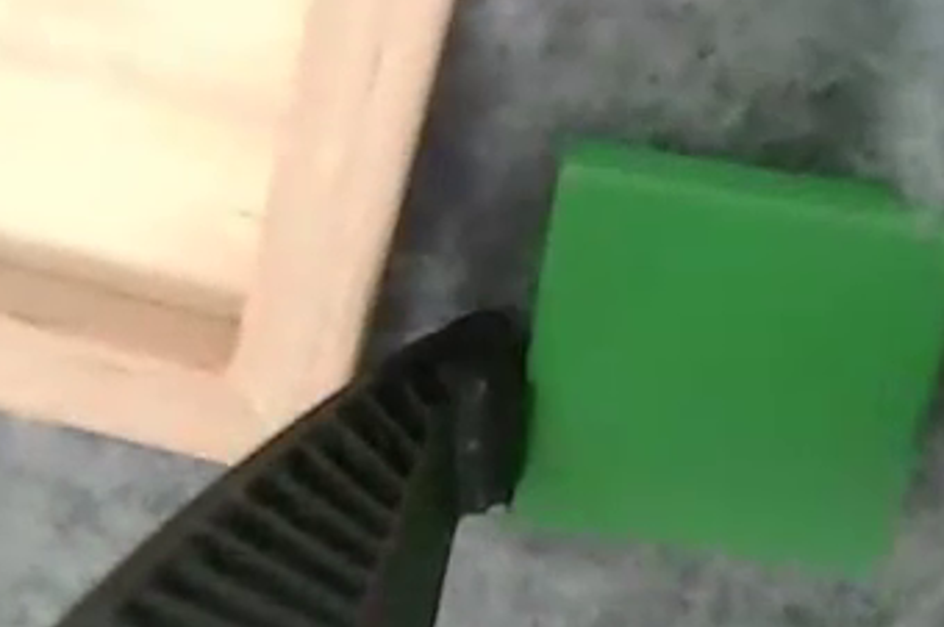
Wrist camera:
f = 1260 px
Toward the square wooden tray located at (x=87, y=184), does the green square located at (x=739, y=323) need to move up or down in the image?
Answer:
Up
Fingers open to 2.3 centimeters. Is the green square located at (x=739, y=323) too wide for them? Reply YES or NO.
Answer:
YES
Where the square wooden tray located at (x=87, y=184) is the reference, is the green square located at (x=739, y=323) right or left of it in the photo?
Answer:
Right
